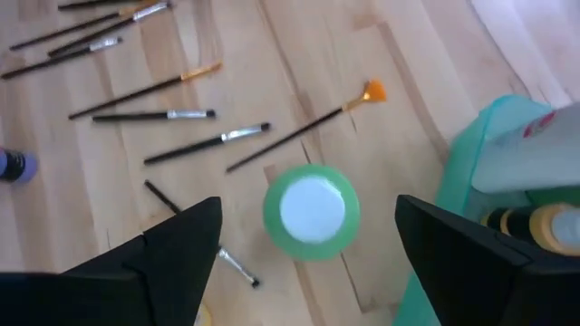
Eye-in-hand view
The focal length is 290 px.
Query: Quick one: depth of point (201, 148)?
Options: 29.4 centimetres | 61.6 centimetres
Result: 29.4 centimetres
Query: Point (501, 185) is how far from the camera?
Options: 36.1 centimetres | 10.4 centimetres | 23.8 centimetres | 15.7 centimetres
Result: 23.8 centimetres
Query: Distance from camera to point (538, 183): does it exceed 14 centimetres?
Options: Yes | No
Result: Yes
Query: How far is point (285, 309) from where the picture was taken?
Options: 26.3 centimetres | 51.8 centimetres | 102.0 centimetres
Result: 26.3 centimetres
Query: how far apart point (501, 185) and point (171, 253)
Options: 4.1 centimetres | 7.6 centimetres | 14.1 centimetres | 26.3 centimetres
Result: 26.3 centimetres
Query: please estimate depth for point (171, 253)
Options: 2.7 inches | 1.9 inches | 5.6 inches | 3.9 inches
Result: 2.7 inches
